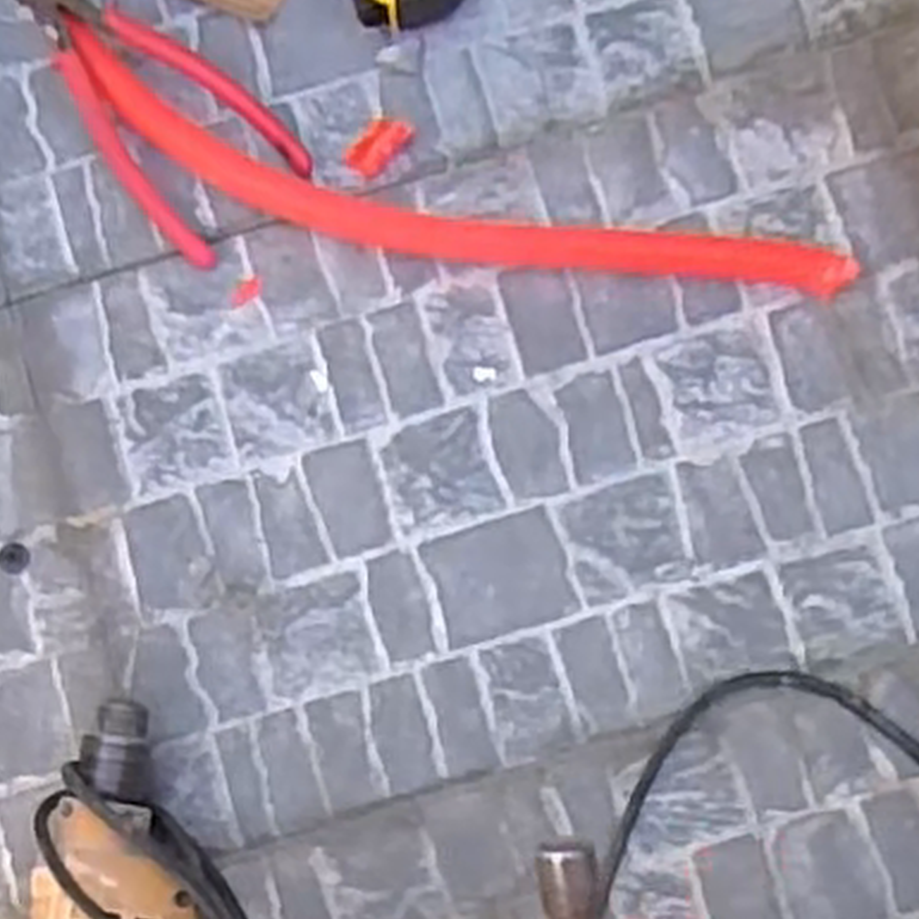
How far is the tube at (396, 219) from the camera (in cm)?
69.0
